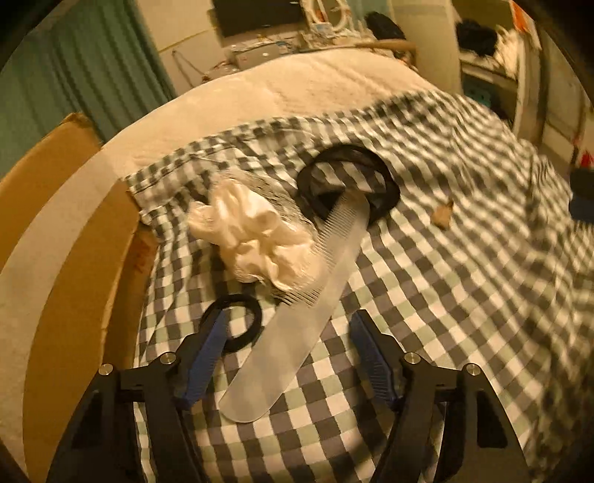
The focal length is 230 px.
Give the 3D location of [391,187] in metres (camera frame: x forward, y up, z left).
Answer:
(0.143, 0.046, -0.071)

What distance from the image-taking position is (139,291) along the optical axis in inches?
6.20

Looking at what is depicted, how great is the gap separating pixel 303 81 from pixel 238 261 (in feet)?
0.91

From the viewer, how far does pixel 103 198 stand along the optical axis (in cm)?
12.0

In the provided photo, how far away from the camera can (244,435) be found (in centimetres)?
8.6

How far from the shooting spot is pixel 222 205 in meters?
0.13

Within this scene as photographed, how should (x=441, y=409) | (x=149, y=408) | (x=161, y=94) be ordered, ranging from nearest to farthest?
(x=149, y=408), (x=441, y=409), (x=161, y=94)

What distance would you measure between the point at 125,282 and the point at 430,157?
27.9 centimetres

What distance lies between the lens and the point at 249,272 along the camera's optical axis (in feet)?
0.43

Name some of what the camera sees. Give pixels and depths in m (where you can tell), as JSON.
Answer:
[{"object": "checked cloth", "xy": [426, 282], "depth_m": 0.120}, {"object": "small black ring", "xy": [241, 324]}, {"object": "white scrunchie", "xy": [257, 237], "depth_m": 0.128}, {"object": "open cardboard box", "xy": [69, 266]}, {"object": "clear plastic comb", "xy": [297, 315]}, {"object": "wide black band", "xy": [348, 181]}]

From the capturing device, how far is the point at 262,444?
82 mm

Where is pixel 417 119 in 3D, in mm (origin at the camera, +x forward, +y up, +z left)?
(191, 149, -143)

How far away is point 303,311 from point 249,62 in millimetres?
1828

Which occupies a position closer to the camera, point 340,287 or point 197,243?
point 340,287

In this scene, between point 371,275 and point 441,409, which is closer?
point 441,409

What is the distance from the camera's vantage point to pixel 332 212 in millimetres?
157

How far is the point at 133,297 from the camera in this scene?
14.7 cm

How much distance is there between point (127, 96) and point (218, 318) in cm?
241.0
